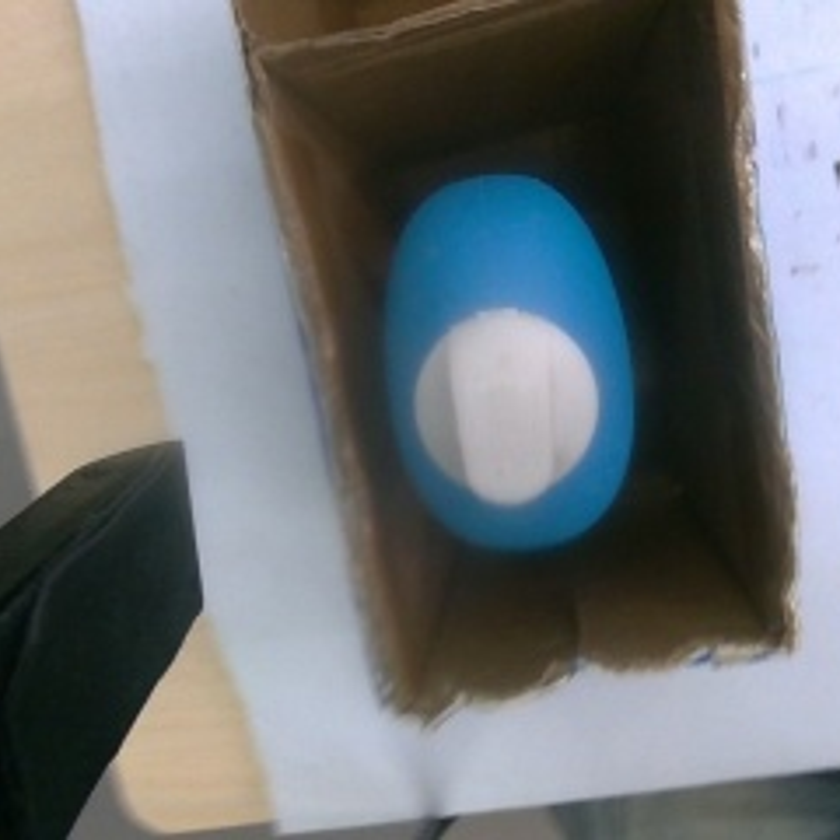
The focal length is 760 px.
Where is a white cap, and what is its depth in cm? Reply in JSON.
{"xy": [505, 383], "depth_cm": 12.6}
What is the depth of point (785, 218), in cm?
30.8
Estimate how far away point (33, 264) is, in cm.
35.6
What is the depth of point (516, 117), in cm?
26.6
